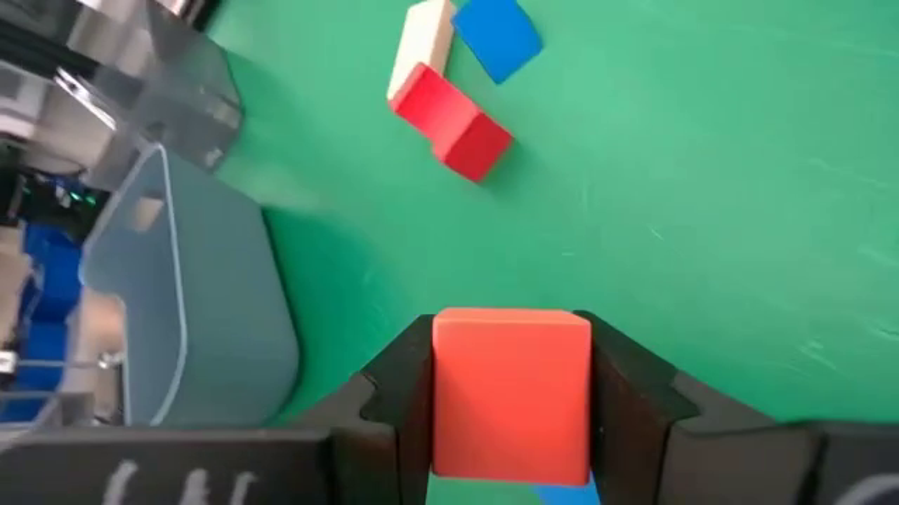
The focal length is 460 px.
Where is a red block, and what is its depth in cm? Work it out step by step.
Pixel: (510, 352)
Edge pixels: (434, 394), (589, 398)
Apparent span = √((589 − 434)² + (398 − 394)²) = 155 px
True span ≈ 2.9 cm
Depth = focal length × true span ÷ apparent span = 460 × 2.9 ÷ 155 = 8.6 cm
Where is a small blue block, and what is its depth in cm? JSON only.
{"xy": [495, 27], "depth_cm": 22.1}
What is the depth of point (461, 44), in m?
0.261
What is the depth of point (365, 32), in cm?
32.6
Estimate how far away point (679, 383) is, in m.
0.069
